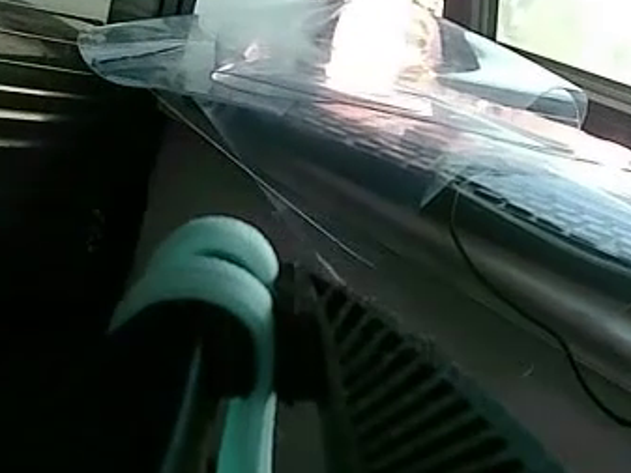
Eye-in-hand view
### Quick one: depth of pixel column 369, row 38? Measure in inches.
It's roughly 27 inches from the lens.

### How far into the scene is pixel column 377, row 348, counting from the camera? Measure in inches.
Maybe 5 inches.

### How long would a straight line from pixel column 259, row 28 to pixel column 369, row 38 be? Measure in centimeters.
I'd say 9 centimeters.

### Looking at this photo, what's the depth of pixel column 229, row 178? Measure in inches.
It's about 26 inches away.

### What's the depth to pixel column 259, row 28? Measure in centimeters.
65 centimeters, roughly.

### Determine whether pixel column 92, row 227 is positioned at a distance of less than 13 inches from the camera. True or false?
False.

